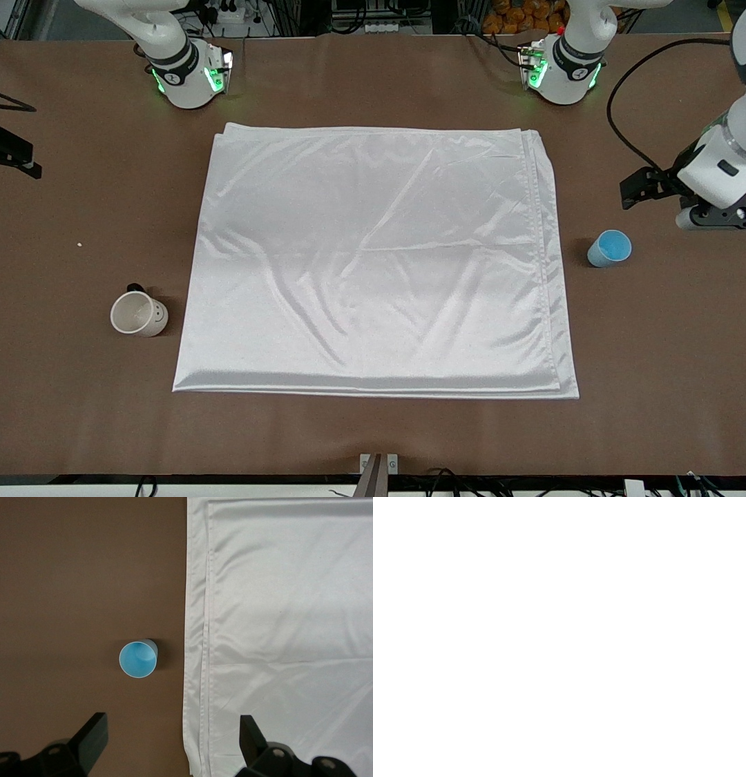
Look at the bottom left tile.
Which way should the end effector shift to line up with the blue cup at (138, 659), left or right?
Left
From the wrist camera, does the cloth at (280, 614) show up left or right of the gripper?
Right
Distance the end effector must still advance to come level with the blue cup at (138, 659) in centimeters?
About 37.4 centimetres
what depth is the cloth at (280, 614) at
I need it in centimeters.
About 51.4 centimetres
